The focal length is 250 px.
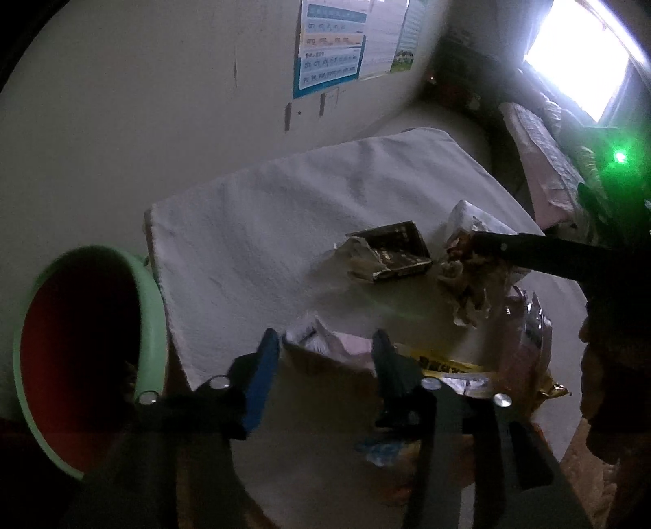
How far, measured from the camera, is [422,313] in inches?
8.34

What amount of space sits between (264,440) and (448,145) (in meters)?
0.518

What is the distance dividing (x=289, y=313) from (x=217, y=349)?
0.066 meters

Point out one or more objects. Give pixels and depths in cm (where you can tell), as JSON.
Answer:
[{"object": "crumpled pink-and-white wrapper", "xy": [325, 346]}, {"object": "white-clothed table", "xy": [265, 227], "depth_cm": 24.0}, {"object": "green-rimmed bin", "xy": [152, 309], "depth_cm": 15.7}]

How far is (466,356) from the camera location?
0.638 feet

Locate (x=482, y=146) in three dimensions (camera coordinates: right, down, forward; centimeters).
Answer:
(119.5, -97.0, 143.6)

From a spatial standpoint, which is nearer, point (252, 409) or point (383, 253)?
point (252, 409)

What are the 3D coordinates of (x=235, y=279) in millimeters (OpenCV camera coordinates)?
(-77, 4, 208)

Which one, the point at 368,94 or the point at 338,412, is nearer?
the point at 338,412

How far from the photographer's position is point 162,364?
0.460 ft

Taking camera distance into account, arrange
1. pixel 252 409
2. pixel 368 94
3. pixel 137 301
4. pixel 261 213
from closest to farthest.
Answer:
pixel 252 409, pixel 137 301, pixel 261 213, pixel 368 94

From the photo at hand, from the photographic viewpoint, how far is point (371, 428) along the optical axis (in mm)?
158

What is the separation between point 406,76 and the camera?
1107 mm

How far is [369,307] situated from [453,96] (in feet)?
8.176

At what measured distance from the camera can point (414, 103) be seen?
1593 mm

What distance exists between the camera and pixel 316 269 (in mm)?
222

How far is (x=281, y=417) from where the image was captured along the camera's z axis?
6.14 inches

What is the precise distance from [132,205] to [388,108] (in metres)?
1.377
